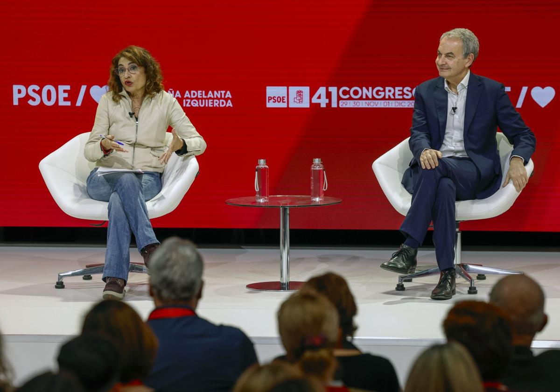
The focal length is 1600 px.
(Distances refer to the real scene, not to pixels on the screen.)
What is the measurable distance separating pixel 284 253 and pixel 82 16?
3.52m

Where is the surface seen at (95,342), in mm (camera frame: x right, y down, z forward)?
(-319, 253, 2768)

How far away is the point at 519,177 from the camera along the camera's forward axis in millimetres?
8422

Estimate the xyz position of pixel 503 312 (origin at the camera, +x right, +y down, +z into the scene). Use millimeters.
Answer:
(476, 249, 3418)

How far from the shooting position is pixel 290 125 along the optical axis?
1149 cm

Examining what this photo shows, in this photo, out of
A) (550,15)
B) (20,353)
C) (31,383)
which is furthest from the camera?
(550,15)

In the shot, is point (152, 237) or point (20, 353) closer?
point (20, 353)

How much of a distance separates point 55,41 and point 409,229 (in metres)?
4.19

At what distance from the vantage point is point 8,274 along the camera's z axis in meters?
9.78

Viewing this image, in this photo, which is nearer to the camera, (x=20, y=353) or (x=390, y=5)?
(x=20, y=353)

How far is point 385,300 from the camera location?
8297mm

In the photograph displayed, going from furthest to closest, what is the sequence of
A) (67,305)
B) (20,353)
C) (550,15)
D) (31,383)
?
(550,15), (67,305), (20,353), (31,383)

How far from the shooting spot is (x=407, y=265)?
8344 mm

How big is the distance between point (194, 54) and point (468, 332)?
8.33 m

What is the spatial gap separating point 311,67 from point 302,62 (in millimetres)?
80

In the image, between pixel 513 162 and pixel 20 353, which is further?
pixel 513 162

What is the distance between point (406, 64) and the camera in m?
11.2

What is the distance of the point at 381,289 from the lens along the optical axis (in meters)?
8.96

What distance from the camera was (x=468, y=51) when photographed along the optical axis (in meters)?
8.75

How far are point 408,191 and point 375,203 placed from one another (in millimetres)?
2665

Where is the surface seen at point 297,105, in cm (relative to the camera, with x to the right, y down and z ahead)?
(12, -64, 1144)

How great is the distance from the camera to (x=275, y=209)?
11.5 meters

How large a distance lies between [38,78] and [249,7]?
1.63 metres
